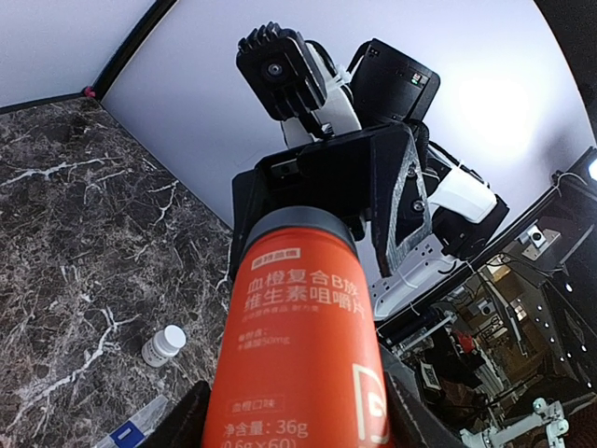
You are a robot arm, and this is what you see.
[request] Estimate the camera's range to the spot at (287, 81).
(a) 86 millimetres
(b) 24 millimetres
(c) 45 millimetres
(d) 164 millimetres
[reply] (d) 164 millimetres
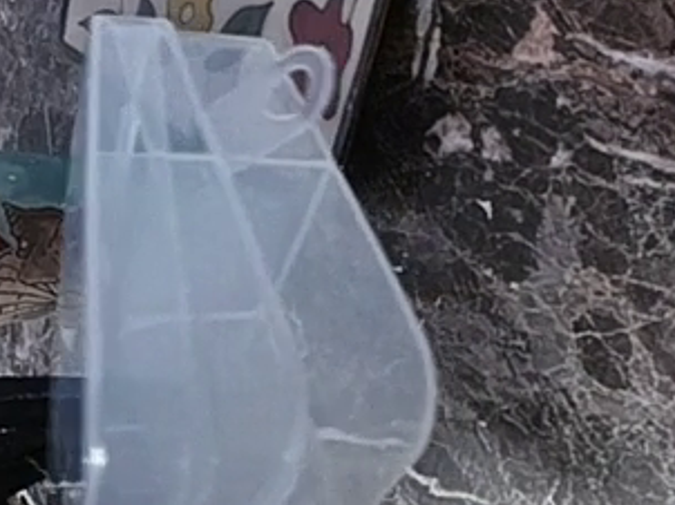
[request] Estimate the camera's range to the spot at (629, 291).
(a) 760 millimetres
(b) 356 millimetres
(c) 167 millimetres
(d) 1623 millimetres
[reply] (c) 167 millimetres
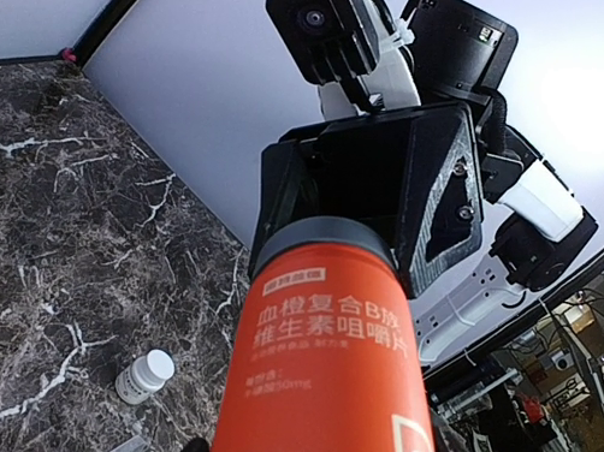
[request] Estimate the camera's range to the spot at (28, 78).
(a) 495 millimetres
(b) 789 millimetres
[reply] (a) 495 millimetres
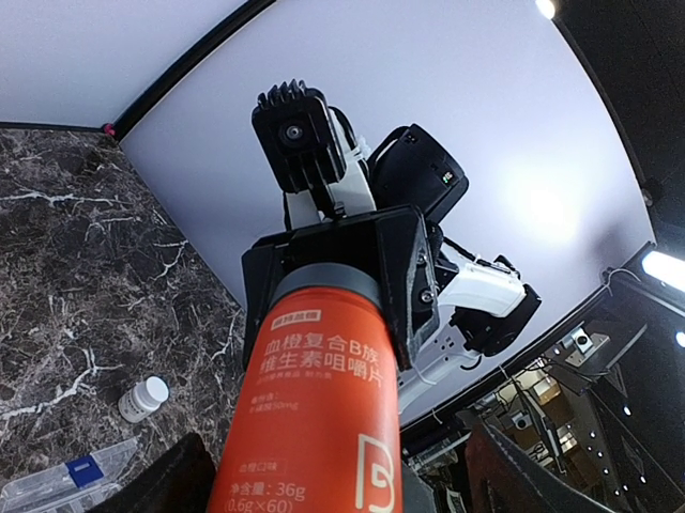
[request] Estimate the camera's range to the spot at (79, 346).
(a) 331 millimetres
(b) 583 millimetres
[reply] (a) 331 millimetres
